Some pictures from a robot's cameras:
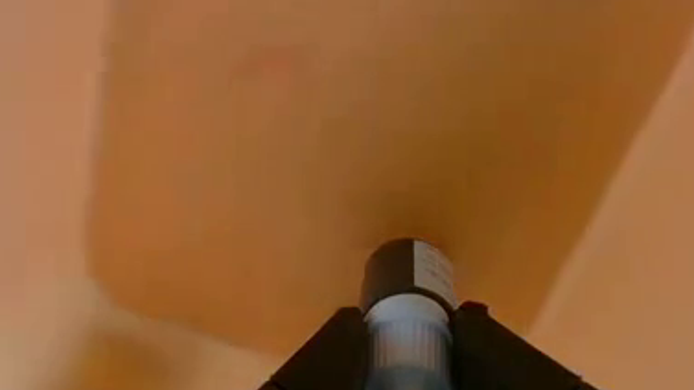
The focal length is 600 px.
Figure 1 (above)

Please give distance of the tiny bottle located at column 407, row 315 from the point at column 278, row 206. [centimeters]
about 5 cm
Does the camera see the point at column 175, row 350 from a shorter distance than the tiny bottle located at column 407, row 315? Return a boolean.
false
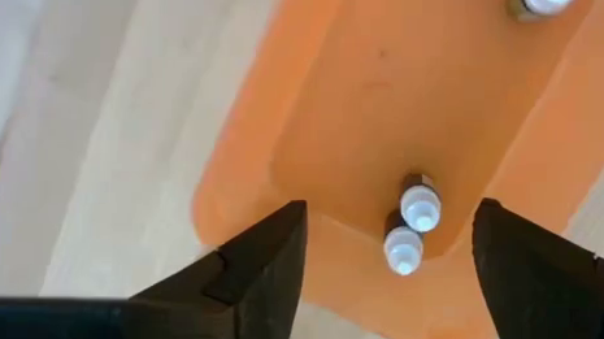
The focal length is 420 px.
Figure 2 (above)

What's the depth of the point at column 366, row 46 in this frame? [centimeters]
about 20 cm
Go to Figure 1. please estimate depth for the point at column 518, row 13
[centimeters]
about 11 cm
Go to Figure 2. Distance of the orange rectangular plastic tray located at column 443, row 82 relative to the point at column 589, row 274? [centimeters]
about 15 cm
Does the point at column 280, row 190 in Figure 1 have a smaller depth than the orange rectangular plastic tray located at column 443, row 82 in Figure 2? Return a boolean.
true
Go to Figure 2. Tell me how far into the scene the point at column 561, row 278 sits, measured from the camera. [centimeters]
about 6 cm
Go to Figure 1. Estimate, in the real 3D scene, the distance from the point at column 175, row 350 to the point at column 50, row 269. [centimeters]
about 4 cm
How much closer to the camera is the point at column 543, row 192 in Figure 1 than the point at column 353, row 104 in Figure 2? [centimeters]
9 cm
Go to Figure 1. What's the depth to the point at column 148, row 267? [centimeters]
about 14 cm
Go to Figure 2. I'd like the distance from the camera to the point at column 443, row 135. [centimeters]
about 20 cm
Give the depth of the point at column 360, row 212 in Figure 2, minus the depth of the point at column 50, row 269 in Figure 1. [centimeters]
8 cm
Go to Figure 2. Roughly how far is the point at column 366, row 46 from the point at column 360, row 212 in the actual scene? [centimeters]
about 9 cm
